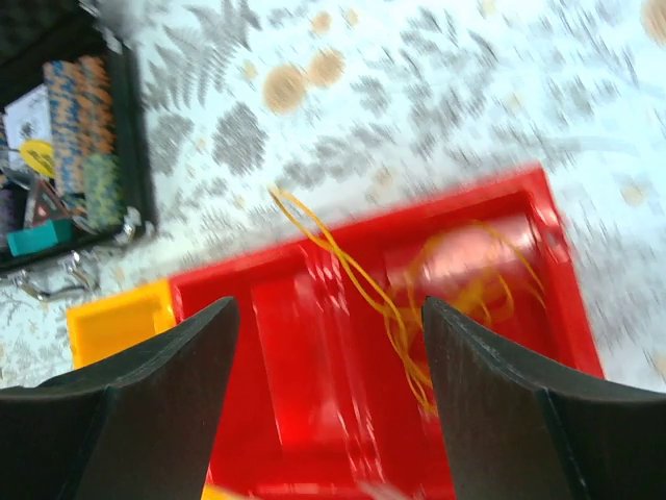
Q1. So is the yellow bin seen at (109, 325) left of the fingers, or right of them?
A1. Left.

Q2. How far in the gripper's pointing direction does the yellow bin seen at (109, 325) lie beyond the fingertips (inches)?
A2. Approx. 3.8 in.

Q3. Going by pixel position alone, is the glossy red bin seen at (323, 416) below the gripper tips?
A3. Yes.

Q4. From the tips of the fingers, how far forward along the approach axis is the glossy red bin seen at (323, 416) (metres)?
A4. Approx. 0.026 m.

